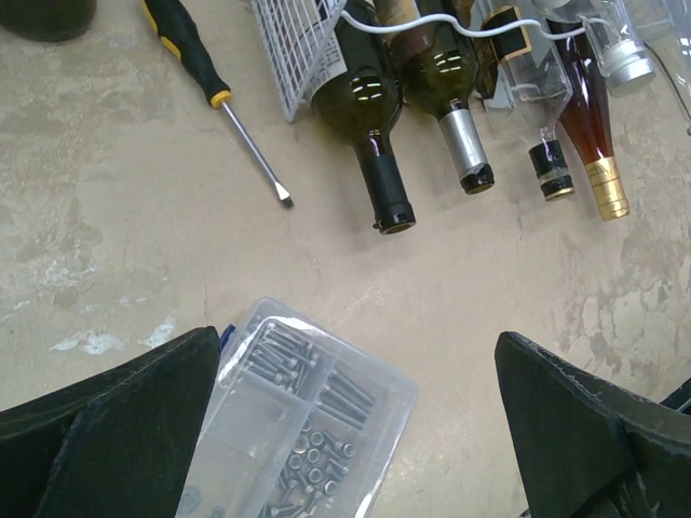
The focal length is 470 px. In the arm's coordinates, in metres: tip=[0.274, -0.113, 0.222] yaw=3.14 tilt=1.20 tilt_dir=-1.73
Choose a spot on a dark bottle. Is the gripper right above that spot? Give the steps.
Dark bottle: at (432, 51)
Going straight down, the gripper lands at: (264, 378)
Gap right in the image ≈ 0.112 m
Gap up in the image ≈ 0.271 m
Image right, in the arm's axes = (cos(yaw), sin(yaw)) = (cos(3.14), sin(3.14)) = (-1.000, 0.002)
Image up, in the arm's axes = (-sin(yaw), cos(yaw)) = (-0.002, -1.000)
Move = gap right × image right + gap up × image up = 0.112 × (-1.000, 0.002) + 0.271 × (-0.002, -1.000) = (-0.113, -0.271) m
Target = tip + move = (0.274, -0.113) + (-0.113, -0.271) = (0.161, -0.384) m
Distance to move = √((-0.113)² + (-0.271)²) = 0.294 m
Lined up (within 0.02 m)? 0.294 ≥ 0.02, so no
